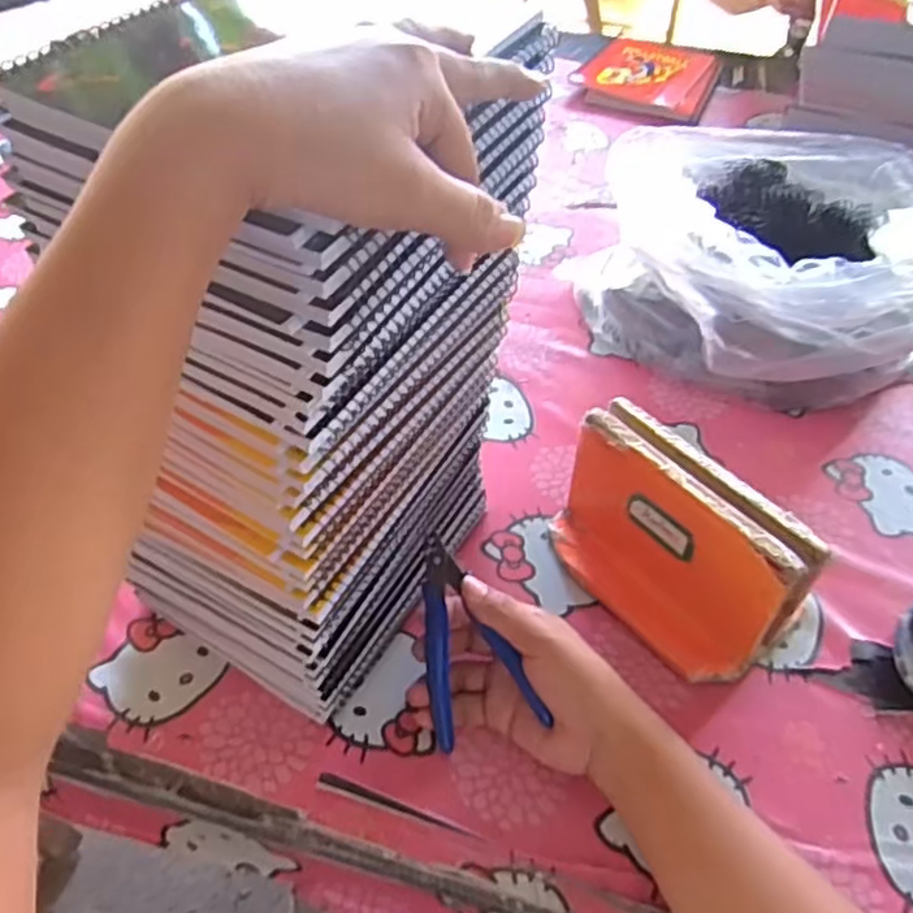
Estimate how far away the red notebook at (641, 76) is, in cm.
112.3
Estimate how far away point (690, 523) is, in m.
0.47
